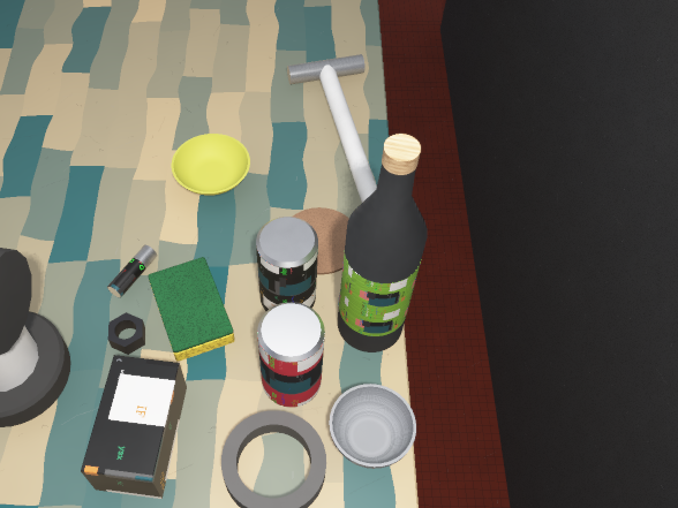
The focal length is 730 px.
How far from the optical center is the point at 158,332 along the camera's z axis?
0.828 m

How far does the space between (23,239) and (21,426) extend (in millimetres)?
252

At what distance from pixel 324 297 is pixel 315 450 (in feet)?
0.646

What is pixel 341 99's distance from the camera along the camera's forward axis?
1.016 m

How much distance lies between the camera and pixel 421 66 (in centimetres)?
245.0

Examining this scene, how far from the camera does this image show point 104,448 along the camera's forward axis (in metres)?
0.684

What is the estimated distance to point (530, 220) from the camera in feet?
5.063

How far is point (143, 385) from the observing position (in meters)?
0.722

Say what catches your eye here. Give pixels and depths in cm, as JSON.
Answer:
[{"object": "hammer", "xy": [340, 111], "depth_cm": 100.3}, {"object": "bowl", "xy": [373, 425], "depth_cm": 77.7}]

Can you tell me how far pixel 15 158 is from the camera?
37.90 inches

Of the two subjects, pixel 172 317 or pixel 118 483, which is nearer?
pixel 118 483

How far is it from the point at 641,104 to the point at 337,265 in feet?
1.681

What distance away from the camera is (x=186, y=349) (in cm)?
79.2

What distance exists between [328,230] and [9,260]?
0.400 m

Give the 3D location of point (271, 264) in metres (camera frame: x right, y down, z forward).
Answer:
(-0.070, 0.011, 0.749)

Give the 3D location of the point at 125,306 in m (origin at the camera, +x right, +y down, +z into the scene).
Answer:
(-0.254, 0.063, 0.844)
